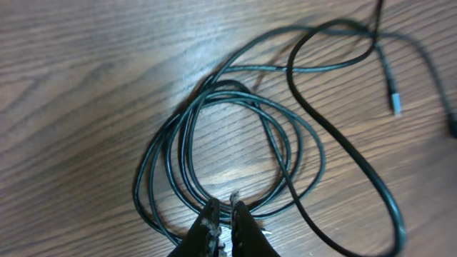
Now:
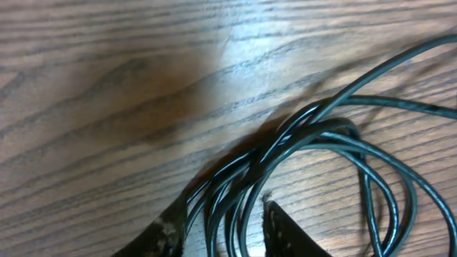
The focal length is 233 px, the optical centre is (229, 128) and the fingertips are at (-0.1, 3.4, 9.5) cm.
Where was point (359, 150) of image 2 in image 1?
[253, 100]
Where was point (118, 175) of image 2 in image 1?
[103, 137]
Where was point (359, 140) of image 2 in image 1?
[251, 94]
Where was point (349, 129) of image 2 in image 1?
[239, 87]
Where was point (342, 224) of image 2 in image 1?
[258, 154]
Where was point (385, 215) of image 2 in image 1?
[283, 146]
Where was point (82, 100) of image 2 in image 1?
[75, 91]
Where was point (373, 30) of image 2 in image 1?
[246, 29]
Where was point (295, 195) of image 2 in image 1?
[221, 137]
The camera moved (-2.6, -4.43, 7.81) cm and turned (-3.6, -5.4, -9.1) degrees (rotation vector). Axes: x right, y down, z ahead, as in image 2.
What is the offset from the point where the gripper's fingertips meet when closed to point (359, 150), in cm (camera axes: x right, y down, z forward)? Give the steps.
In image 1: (253, 100)
Lens distortion: small
Corrected for the turn = (253, 100) rotated by (3.6, 5.4, 9.1) degrees = (281, 91)
Parallax in x = 281 − 359 = -78 px
Pixels from centre = 281 − 229 = 52 px
Depth = (focal length × move right − pixels from centre × move ahead) / parallax = (233 × (-2.6) − 52 × 7.81) / (-78) = (-605.8 − 406.12) / (-78) = -1011.92 / (-78) = 13.0 cm
Right of the camera = (x − centre x) × depth / focal length = (359 − 229) × 13.0 / 233 = 7.3 cm
Down from the camera = (y − centre y) × depth / focal length = (150 − 128) × 13.0 / 233 = 1.2 cm
From the fingertips = (right, down, depth) − fingertips = (7.3, 1.2, 13.0) − (-0.1, 3.4, 9.5) = (7.4, -2.2, 3.5) cm
If I closed now, would that point be between the fingertips? no
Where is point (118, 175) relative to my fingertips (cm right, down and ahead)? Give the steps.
In image 1: (103, 137)
Lens distortion: small
Corrected for the turn = (103, 137) rotated by (3.6, 5.4, 9.1) degrees = (131, 105)
Parallax in y = 105 − 175 = -70 px
Pixels from centre = 105 − 128 = -23 px
Depth = (focal length × move down − pixels from centre × move ahead) / parallax = (233 × (-4.43) − (-23) × 7.81) / (-70) = (-1032.19 − (-179.63)) / (-70) = -852.56 / (-70) = 12.2 cm
Right of the camera = (x − centre x) × depth / focal length = (118 − 229) × 12.2 / 233 = -5.8 cm
Down from the camera = (y − centre y) × depth / focal length = (175 − 128) × 12.2 / 233 = 2.5 cm
From the fingertips = (right, down, depth) − fingertips = (-5.8, 2.5, 12.2) − (-0.1, 3.4, 9.5) = (-5.7, -0.9, 2.7) cm
If I closed now, would that point be between the fingertips? no
